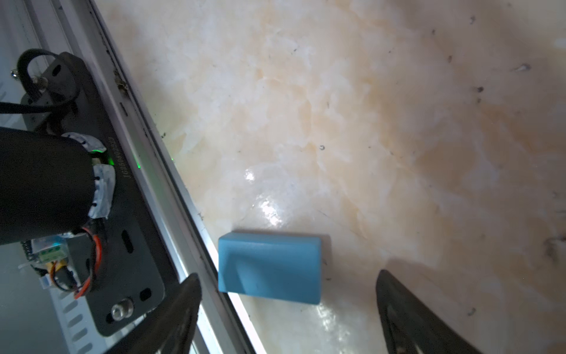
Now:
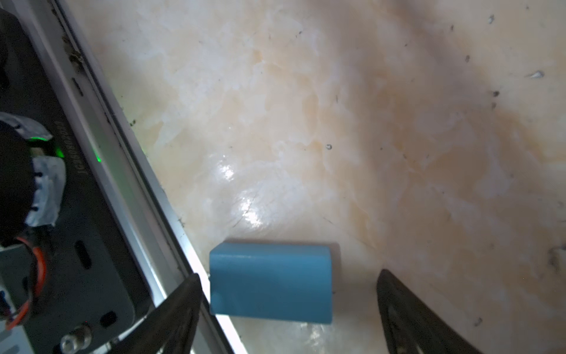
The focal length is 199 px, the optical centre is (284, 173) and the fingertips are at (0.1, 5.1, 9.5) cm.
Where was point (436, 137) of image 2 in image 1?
[421, 133]
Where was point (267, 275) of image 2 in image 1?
[266, 260]
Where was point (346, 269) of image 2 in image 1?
[339, 258]
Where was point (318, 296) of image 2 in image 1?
[309, 280]
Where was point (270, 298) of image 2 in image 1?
[269, 280]
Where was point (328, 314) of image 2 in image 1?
[317, 297]
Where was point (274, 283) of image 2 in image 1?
[272, 267]
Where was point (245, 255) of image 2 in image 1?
[248, 242]
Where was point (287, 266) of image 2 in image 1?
[283, 252]
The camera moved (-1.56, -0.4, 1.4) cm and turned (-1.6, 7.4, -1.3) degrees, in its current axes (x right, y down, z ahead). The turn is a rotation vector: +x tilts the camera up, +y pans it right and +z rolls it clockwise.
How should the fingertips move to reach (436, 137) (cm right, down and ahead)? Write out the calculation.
In image 1: (421, 133)
Lens distortion: small
With the camera's turn undone = (421, 133) rotated by (1.6, -7.4, 1.3) degrees = (387, 133)
Shift in x = 387 − 436 = -49 px
Pixels from centre = 387 − 284 = 103 px
Depth = (focal length × move right − pixels from centre × move ahead) / shift = (199 × (-1.56) − 103 × 1.4) / (-49) = (-310.44 − 144.2) / (-49) = -454.64 / (-49) = 9.3 cm
Right of the camera = (x − centre x) × depth / focal length = (436 − 284) × 9.3 / 199 = 7.1 cm
Down from the camera = (y − centre y) × depth / focal length = (137 − 173) × 9.3 / 199 = -1.7 cm
From the fingertips = (right, down, depth) − fingertips = (7.1, -1.7, 9.3) − (0.1, 5.1, 9.5) = (7.0, -6.8, -0.2) cm
Between the fingers? no
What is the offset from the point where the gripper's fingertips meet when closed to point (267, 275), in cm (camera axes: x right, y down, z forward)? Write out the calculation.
In image 1: (266, 260)
Lens distortion: small
With the camera's turn undone = (266, 260) rotated by (1.6, -7.4, 1.3) degrees = (238, 254)
Shift in x = 238 − 267 = -29 px
Pixels from centre = 238 − 284 = -46 px
Depth = (focal length × move right − pixels from centre × move ahead) / shift = (199 × (-1.56) − (-46) × 1.4) / (-29) = (-310.44 − (-64.4)) / (-29) = -246.04 / (-29) = 8.5 cm
Right of the camera ≈ -0.7 cm
Down from the camera ≈ 4.1 cm
From the fingertips = (right, down, depth) − fingertips = (-0.7, 4.1, 8.5) − (0.1, 5.1, 9.5) = (-0.8, -1.0, -1.0) cm
Between the fingers? maybe
